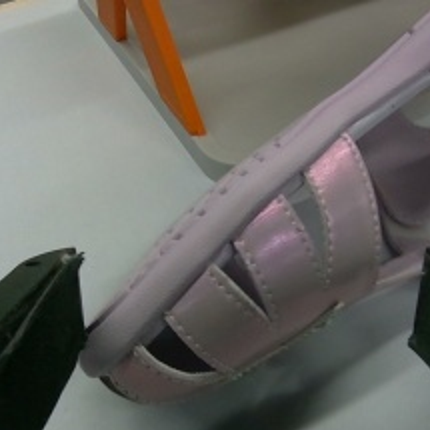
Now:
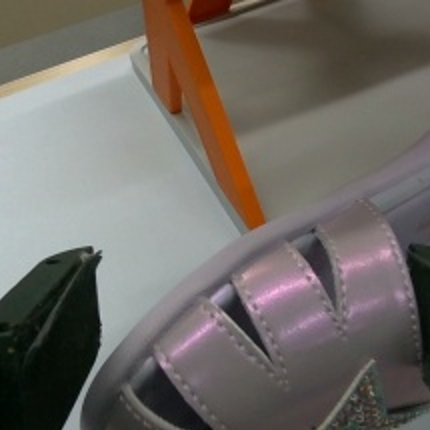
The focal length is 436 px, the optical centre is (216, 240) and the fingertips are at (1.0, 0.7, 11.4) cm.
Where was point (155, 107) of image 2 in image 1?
[99, 37]
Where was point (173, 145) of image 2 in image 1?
[117, 69]
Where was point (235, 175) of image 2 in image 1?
[178, 89]
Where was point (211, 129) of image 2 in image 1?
[156, 49]
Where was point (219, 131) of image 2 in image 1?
[164, 50]
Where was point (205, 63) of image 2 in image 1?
out of view
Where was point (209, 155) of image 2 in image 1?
[153, 72]
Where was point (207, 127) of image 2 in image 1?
[152, 47]
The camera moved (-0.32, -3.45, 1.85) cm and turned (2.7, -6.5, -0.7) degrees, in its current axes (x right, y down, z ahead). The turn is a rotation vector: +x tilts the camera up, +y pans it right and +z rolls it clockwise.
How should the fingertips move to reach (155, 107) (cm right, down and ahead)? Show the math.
Same point in image 1: (99, 37)
Lens distortion: small
With the camera's turn undone = (99, 37) rotated by (-2.7, 6.5, 0.7) degrees = (155, 65)
Disparity in y = 65 − 107 = -42 px
Pixels from centre = 65 − 240 = -175 px
Depth = (focal length × move down − pixels from centre × move ahead) / disparity = (436 × (-3.45) − (-175) × 1.85) / (-42) = (-1504.2 − (-323.75)) / (-42) = -1180.45 / (-42) = 28.1 cm
Right of the camera = (x − centre x) × depth / focal length = (155 − 216) × 28.1 / 436 = -3.9 cm
Down from the camera = (y − centre y) × depth / focal length = (107 − 240) × 28.1 / 436 = -8.6 cm
Offset = (right, down, depth) − fingertips = (-3.9, -8.6, 28.1) − (1.0, 0.7, 11.4) = (-4.9, -9.3, 16.7) cm
Between the fingers? no
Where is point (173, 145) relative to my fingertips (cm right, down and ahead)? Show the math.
Same point in image 1: (117, 69)
Lens distortion: small
With the camera's turn undone = (117, 69) rotated by (-2.7, 6.5, 0.7) degrees = (171, 94)
Disparity in y = 94 − 145 = -51 px
Pixels from centre = 94 − 240 = -146 px
Depth = (focal length × move down − pixels from centre × move ahead) / disparity = (436 × (-3.45) − (-146) × 1.85) / (-51) = (-1504.2 − (-270.1)) / (-51) = -1234.1 / (-51) = 24.2 cm
Right of the camera = (x − centre x) × depth / focal length = (173 − 216) × 24.2 / 436 = -2.4 cm
Down from the camera = (y − centre y) × depth / focal length = (145 − 240) × 24.2 / 436 = -5.3 cm
Offset = (right, down, depth) − fingertips = (-2.4, -5.3, 24.2) − (1.0, 0.7, 11.4) = (-3.4, -6.0, 12.8) cm
Between the fingers? no
